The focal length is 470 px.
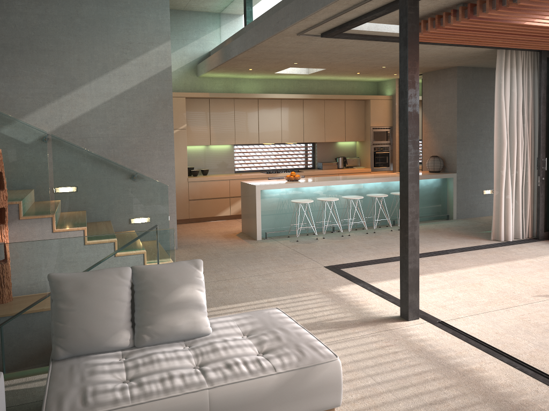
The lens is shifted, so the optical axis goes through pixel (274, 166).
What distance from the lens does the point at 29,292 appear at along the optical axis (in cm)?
337

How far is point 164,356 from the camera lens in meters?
2.78

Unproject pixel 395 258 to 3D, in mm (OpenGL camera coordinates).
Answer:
(1645, -1254, -6417)

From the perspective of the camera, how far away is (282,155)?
10.8m

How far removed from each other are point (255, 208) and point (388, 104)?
4.86 m

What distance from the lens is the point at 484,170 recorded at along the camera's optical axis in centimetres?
941

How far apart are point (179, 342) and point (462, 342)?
228 centimetres

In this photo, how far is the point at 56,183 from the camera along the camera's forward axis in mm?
5332

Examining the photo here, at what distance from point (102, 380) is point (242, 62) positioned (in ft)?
20.6

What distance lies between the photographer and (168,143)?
7.08 metres

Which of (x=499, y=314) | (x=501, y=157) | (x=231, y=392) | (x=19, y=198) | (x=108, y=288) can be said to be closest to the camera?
(x=231, y=392)

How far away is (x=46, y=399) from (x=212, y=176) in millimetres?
7301

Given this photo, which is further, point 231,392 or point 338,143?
point 338,143

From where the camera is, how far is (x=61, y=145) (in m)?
5.34

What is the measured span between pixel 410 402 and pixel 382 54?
569 cm

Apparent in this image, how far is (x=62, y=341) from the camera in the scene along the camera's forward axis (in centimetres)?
277

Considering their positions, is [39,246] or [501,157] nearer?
[39,246]

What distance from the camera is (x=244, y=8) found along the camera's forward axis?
8097 millimetres

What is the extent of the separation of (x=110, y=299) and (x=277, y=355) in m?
1.07

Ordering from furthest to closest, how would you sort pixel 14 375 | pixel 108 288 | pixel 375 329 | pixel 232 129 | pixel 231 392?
pixel 232 129, pixel 375 329, pixel 14 375, pixel 108 288, pixel 231 392

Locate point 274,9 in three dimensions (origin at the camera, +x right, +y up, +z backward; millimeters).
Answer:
(-4, 2178, -6607)

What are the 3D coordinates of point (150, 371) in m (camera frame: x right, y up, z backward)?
(-0.69, -1.14, -2.63)

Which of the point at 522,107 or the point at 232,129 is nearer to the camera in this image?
the point at 522,107
